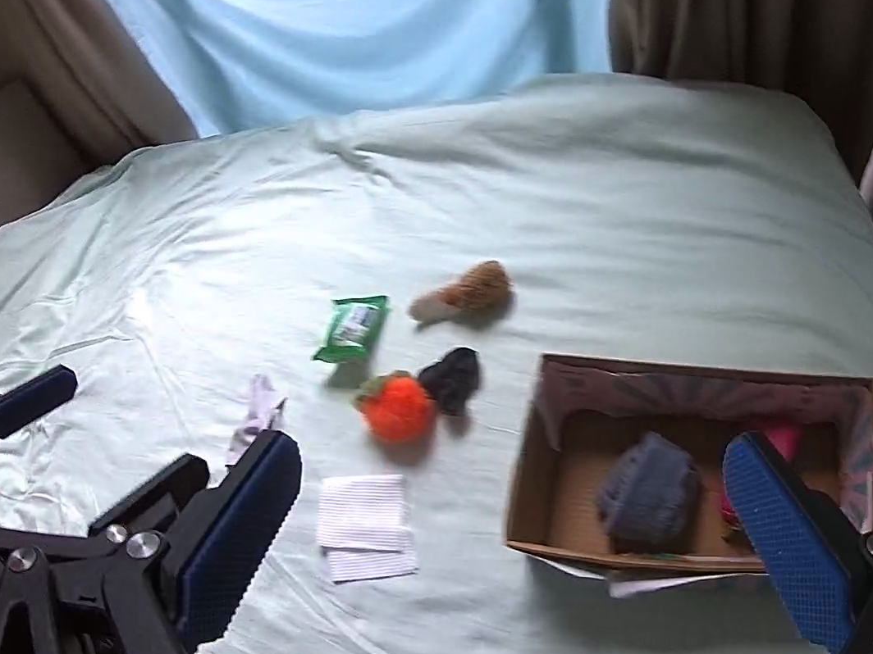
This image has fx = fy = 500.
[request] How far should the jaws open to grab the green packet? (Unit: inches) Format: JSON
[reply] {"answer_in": 2.3}
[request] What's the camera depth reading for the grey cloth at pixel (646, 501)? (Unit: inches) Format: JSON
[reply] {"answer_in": 14.5}
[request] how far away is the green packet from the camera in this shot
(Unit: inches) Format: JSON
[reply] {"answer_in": 22.5}
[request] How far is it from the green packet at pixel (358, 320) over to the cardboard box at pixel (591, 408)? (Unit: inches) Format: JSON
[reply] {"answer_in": 11.3}
